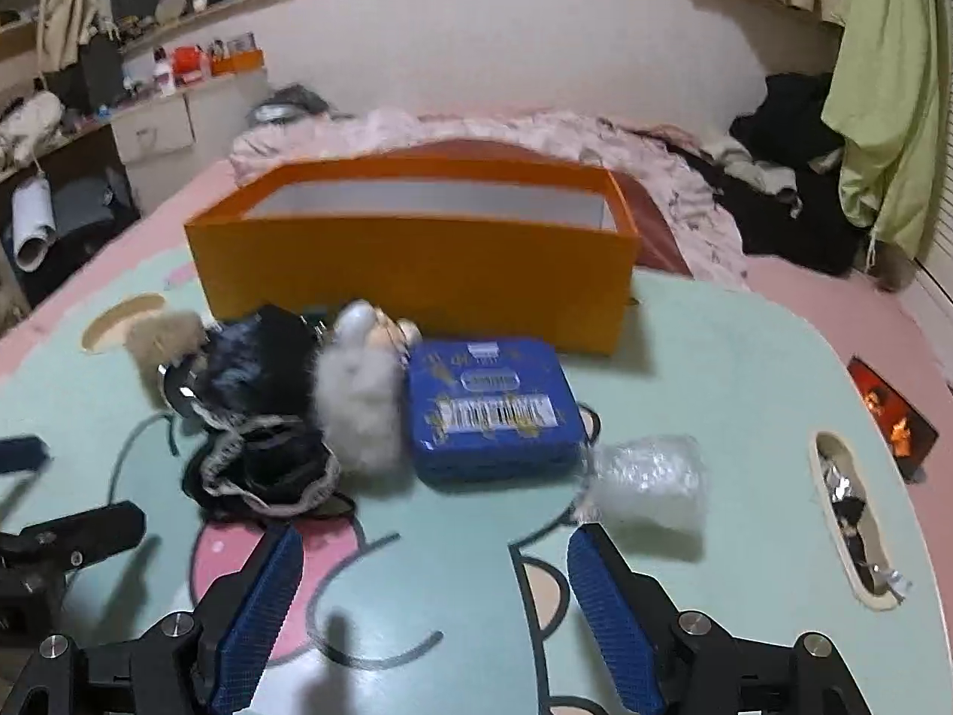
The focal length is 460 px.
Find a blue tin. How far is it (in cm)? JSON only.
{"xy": [491, 412], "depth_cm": 16.7}
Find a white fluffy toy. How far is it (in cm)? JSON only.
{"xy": [359, 389], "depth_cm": 15.9}
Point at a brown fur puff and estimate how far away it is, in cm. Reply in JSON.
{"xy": [164, 335], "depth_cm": 20.5}
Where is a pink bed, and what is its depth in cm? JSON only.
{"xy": [812, 284], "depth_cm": 58.5}
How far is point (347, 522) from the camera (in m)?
0.160
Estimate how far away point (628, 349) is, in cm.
22.7
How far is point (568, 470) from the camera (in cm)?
17.3
